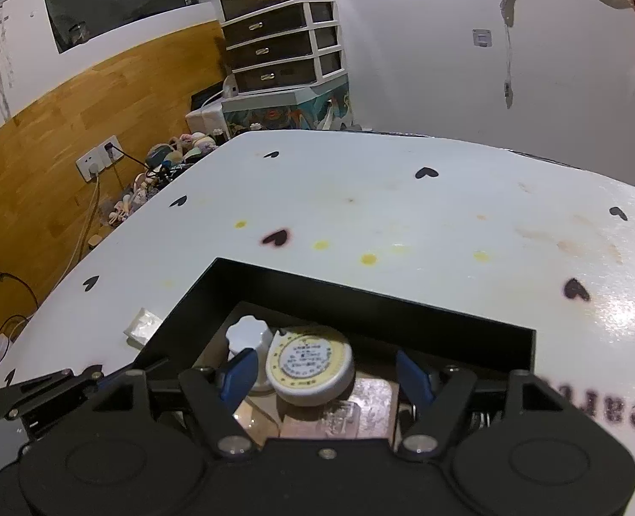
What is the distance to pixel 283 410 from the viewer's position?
174 millimetres

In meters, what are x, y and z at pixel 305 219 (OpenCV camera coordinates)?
(-0.013, -0.041, 0.341)

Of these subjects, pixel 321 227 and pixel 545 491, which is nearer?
pixel 545 491

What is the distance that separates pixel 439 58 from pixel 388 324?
3.167 feet

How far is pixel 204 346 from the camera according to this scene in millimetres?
204

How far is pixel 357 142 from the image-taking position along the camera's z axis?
0.46m

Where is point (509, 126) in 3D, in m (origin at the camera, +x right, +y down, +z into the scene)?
(0.596, -0.424, 0.800)

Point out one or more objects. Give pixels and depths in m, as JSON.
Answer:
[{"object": "black box", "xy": [366, 306], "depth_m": 0.167}, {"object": "round white tape measure", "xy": [309, 372], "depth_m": 0.167}, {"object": "white scalloped knob", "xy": [248, 337], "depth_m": 0.191}]

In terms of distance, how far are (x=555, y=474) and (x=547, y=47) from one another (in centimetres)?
102.5

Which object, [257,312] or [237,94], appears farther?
[237,94]

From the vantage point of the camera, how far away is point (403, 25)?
0.77m

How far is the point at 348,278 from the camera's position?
26.6cm

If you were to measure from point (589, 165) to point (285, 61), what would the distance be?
1.01 metres

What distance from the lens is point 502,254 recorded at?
0.25 meters

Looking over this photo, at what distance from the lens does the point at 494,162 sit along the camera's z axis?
14.06 inches

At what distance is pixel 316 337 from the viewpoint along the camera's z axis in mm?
187

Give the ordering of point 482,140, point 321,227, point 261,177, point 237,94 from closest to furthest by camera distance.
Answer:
point 321,227
point 261,177
point 482,140
point 237,94

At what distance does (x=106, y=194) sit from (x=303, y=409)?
41.97 inches
